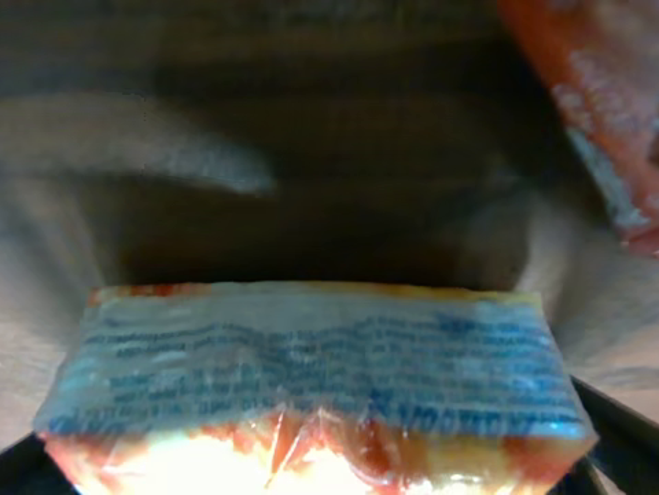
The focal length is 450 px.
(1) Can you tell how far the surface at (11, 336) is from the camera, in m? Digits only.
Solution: 0.083
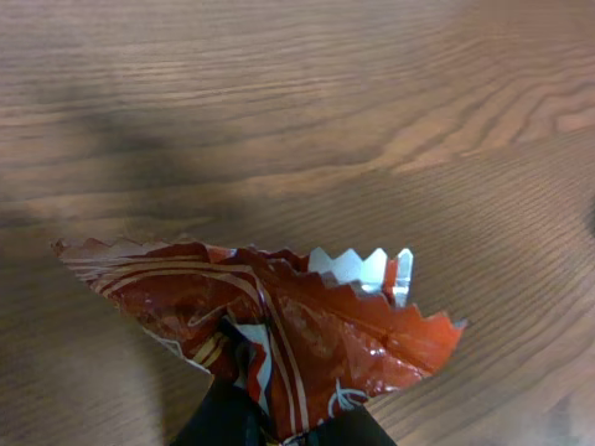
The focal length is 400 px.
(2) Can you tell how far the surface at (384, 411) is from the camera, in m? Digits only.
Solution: 0.221
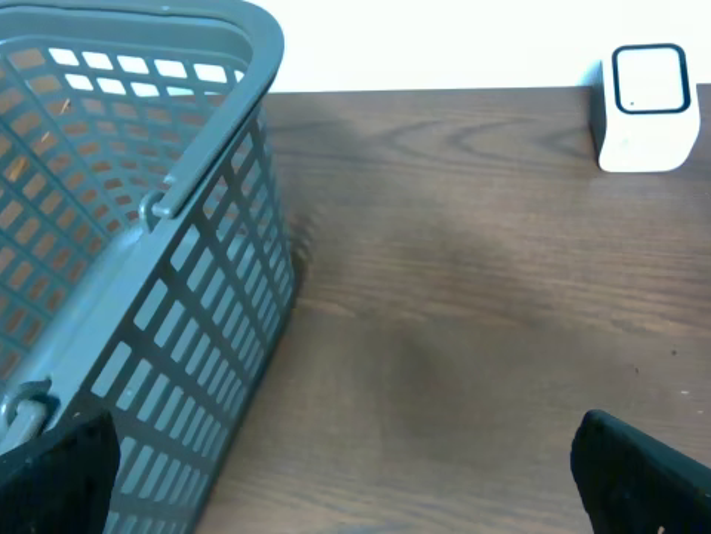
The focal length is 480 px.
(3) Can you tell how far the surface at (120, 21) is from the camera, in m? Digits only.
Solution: 0.334
